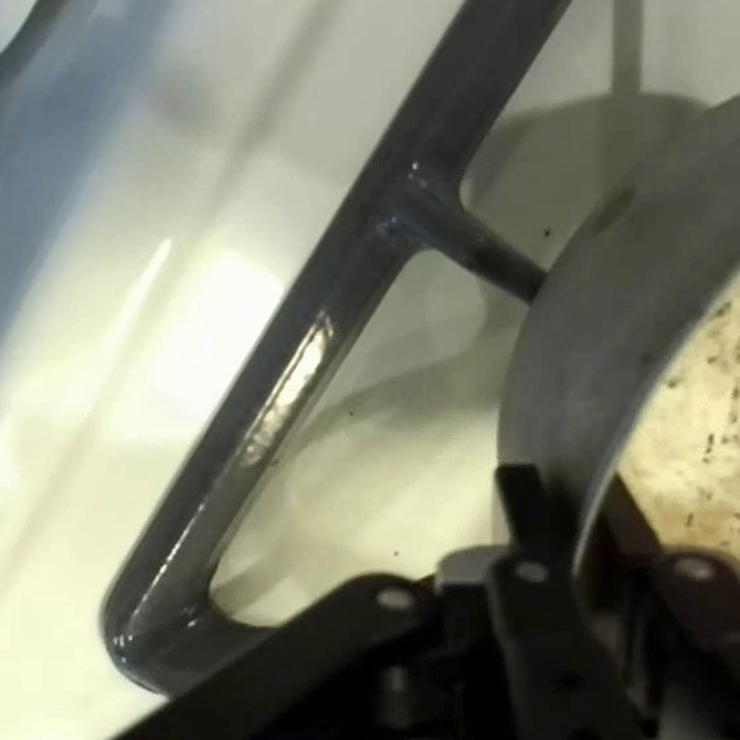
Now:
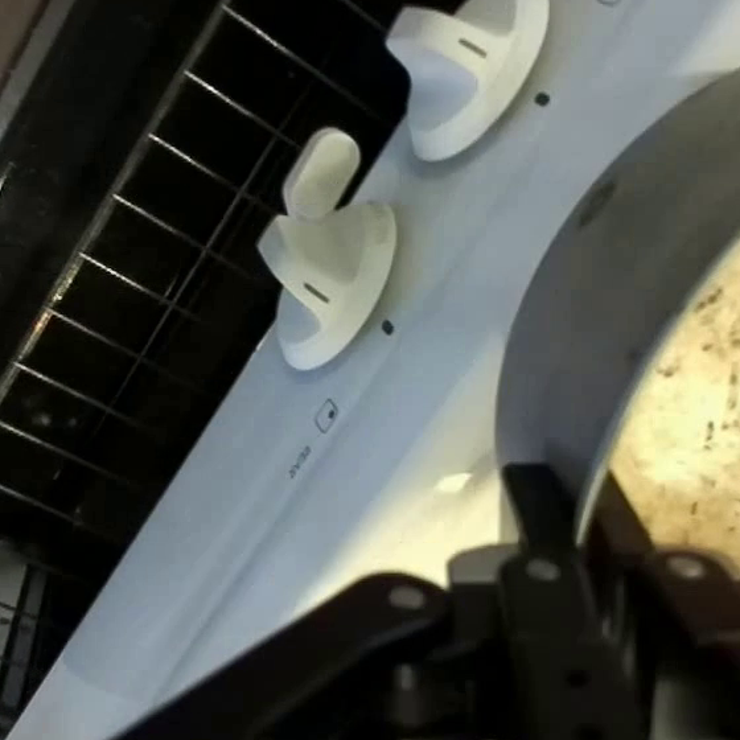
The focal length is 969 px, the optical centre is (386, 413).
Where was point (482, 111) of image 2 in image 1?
out of view
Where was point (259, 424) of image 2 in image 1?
out of view
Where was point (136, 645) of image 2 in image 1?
out of view
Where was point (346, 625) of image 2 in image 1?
on the gripper
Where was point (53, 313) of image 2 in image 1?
out of view
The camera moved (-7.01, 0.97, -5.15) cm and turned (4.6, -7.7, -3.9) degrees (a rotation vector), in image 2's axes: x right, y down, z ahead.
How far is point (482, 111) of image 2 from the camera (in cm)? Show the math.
In image 1: out of view, so can't triangulate
Depth ≈ 26.9 cm
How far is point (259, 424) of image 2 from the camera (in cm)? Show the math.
In image 1: out of view, so can't triangulate
Depth ≈ 32.7 cm
